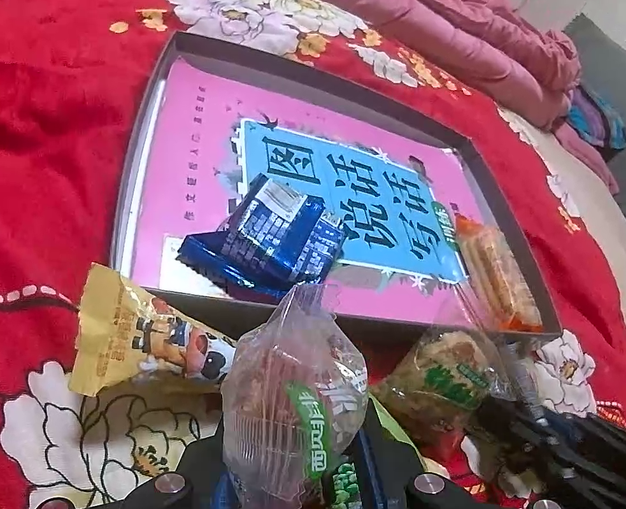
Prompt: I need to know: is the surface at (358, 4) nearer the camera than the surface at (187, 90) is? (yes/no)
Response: No.

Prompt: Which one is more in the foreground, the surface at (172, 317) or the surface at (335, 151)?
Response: The surface at (172, 317).

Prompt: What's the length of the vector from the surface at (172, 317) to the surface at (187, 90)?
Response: 0.195 m.

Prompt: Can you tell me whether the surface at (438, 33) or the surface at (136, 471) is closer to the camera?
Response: The surface at (136, 471).

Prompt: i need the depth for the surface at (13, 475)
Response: 0.084 m.

